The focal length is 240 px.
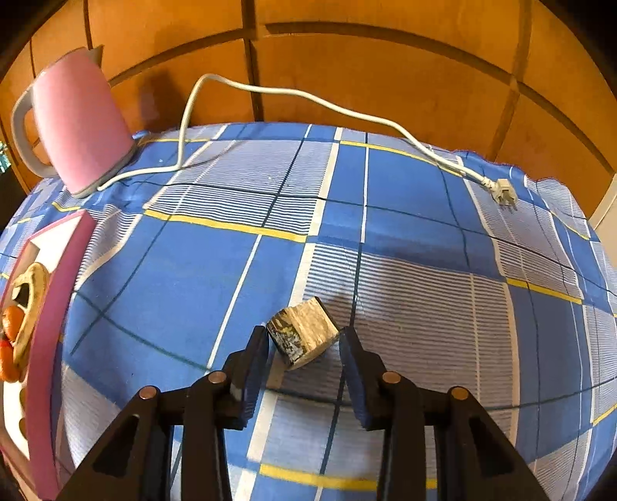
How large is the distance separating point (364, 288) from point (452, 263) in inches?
3.10

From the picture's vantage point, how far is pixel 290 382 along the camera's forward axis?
0.391 ft

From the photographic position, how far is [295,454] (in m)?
0.095

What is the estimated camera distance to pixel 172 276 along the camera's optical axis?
15.7cm

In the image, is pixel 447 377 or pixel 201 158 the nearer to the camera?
pixel 447 377

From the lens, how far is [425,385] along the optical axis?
114 millimetres

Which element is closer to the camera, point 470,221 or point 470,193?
point 470,221

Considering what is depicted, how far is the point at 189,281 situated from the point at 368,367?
0.427ft

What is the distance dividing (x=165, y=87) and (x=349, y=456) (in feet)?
1.709

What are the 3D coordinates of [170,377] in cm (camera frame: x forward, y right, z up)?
(11.6, -8.0, -6.6)

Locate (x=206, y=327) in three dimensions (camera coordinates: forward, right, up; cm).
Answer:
(13.7, -6.1, -3.6)

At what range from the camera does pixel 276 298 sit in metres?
0.149

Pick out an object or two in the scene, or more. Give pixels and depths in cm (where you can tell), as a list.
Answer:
- small cut block (302, 337): 10.6 cm
- blue checked cloth (405, 192): 20.5 cm
- loose plug (503, 194)

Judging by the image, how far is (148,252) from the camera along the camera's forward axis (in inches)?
6.58

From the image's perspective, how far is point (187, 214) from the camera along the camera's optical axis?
7.51 inches

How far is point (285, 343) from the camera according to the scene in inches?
4.18

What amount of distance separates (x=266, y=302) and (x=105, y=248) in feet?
0.535

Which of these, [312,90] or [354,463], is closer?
[354,463]
